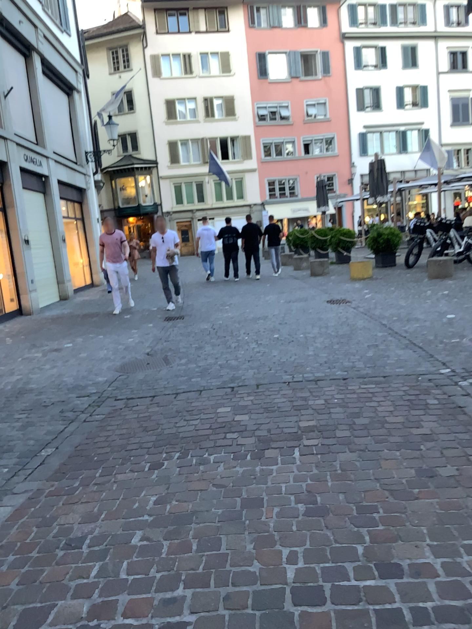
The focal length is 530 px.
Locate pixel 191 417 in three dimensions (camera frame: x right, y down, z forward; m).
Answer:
(-0.30, 0.78, 3.71)

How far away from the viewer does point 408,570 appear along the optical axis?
1846 mm

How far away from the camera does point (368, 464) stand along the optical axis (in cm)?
268

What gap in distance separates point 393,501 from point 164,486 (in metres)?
1.12

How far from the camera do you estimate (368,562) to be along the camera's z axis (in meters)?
1.90

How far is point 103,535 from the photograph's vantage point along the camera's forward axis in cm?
231

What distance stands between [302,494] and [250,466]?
0.42 metres

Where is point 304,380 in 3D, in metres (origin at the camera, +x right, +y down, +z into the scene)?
(0.57, 0.59, 4.26)

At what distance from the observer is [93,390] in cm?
471

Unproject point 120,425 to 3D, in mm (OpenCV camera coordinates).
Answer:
(-816, 838, 3754)

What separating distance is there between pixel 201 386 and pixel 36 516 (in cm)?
203

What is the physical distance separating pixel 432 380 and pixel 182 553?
2.55m

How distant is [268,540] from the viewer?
6.89 feet

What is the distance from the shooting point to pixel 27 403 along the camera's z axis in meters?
4.53

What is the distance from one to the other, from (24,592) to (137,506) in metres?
0.63

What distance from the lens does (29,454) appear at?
11.2 ft

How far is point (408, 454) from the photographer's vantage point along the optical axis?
9.02 feet
